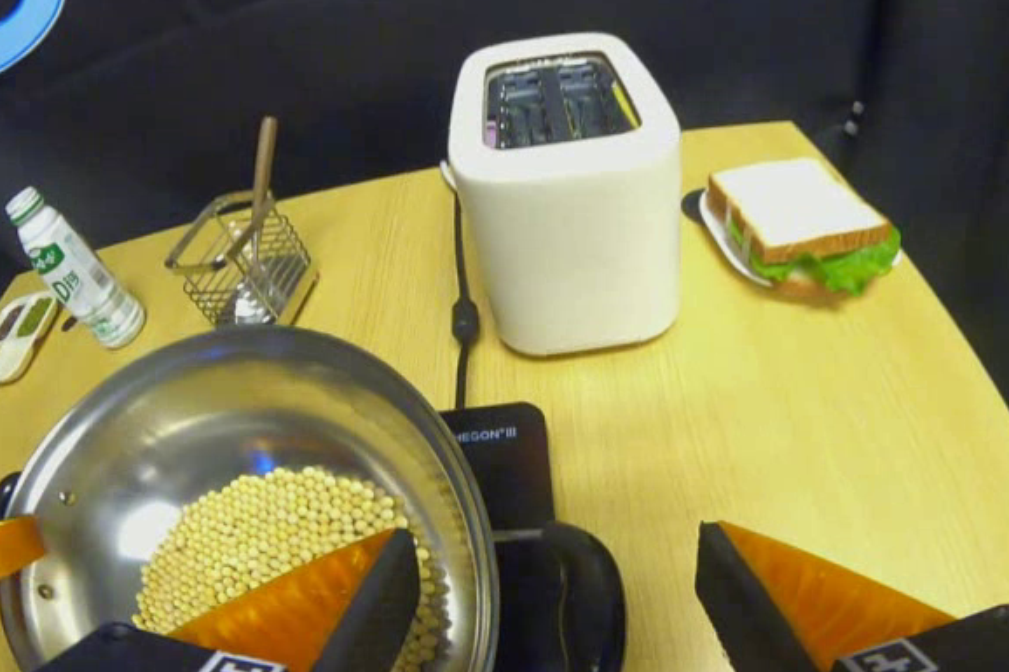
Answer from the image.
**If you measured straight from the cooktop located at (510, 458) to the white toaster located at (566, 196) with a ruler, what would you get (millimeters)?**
148

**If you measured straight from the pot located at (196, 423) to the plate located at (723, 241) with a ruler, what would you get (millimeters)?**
377

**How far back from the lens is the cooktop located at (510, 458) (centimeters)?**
26.7

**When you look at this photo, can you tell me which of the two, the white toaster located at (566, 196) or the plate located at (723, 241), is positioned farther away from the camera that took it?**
plate

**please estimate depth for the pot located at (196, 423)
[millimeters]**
249

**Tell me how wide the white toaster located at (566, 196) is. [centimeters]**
11.3

